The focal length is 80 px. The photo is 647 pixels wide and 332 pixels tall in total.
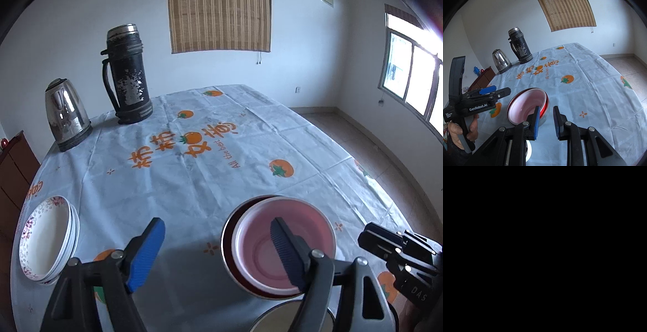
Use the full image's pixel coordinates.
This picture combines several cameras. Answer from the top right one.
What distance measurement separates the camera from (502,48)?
1.713 metres

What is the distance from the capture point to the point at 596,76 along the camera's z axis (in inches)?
10.59

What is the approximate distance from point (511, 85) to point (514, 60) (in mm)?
1867

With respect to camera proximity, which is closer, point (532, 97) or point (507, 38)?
point (532, 97)

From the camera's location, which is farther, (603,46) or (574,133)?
(603,46)

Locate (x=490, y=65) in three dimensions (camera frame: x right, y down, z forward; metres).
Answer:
(-1.850, -0.756, 2.075)

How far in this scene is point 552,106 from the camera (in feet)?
0.788

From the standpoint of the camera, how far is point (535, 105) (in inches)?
9.19

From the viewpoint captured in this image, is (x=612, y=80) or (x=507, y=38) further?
(x=507, y=38)

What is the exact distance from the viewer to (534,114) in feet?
0.318

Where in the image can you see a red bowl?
(545, 103)

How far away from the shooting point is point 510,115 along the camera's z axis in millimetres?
190

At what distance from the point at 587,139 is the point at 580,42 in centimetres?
205.9

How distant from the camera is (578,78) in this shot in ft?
0.965

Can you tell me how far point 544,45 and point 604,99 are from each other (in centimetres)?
185.9

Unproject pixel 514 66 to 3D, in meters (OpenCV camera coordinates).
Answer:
(-0.301, -0.206, 0.693)

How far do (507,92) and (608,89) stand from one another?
0.308m

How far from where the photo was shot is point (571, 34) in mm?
1464
